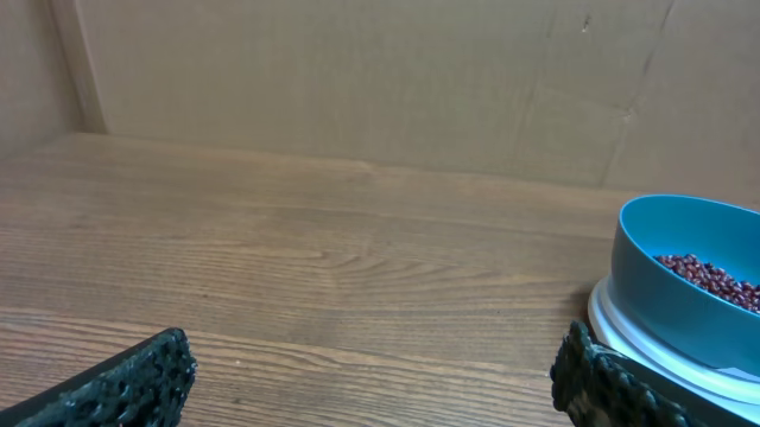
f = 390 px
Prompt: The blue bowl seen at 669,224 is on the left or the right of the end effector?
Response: Right

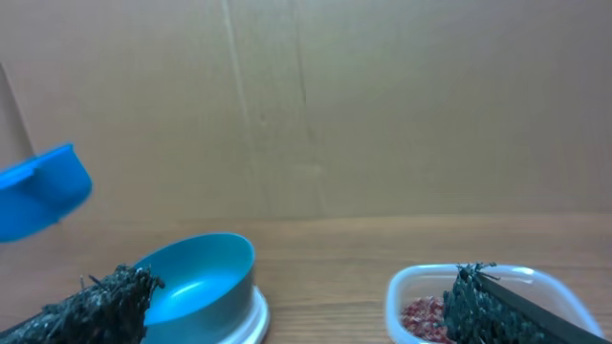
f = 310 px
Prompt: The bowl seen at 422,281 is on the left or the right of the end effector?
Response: Right

